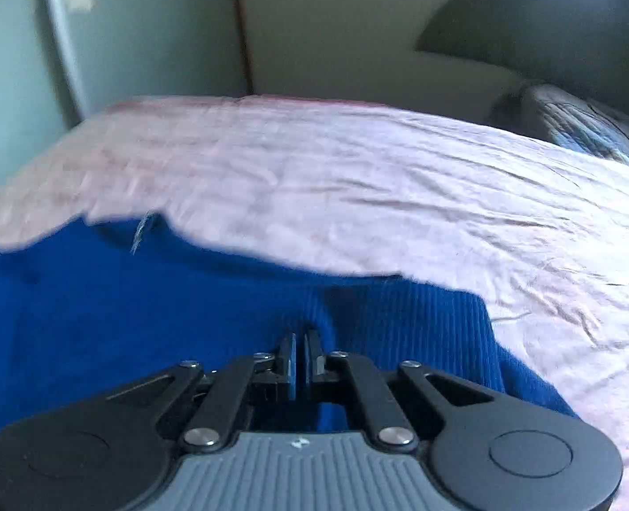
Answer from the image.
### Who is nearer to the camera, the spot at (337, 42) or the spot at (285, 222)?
The spot at (285, 222)

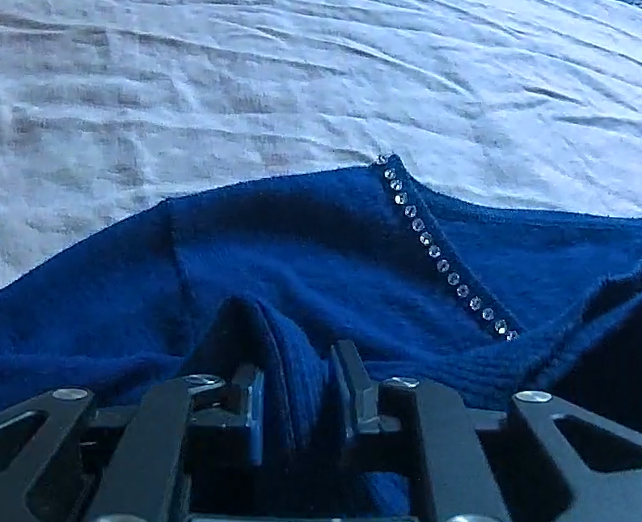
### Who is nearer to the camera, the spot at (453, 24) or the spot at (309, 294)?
The spot at (309, 294)

